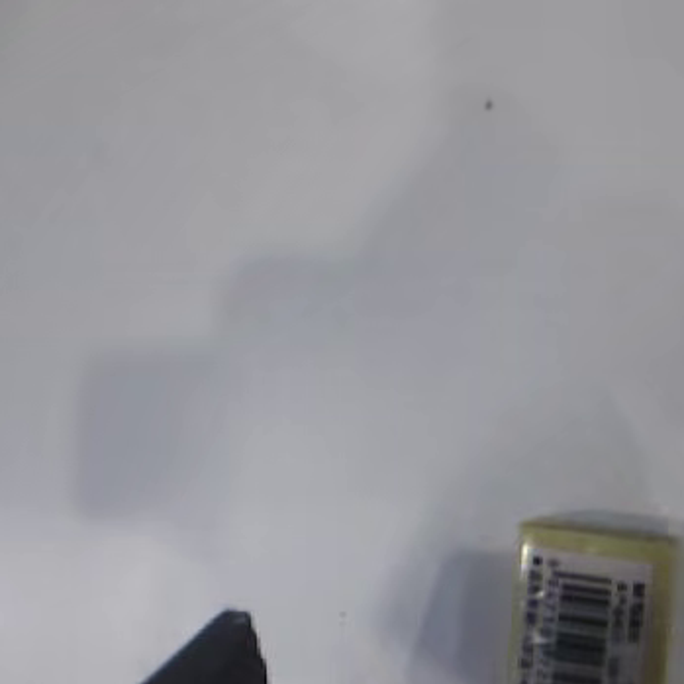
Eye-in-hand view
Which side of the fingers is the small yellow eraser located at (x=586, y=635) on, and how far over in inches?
Something like 0.6 inches to the right.
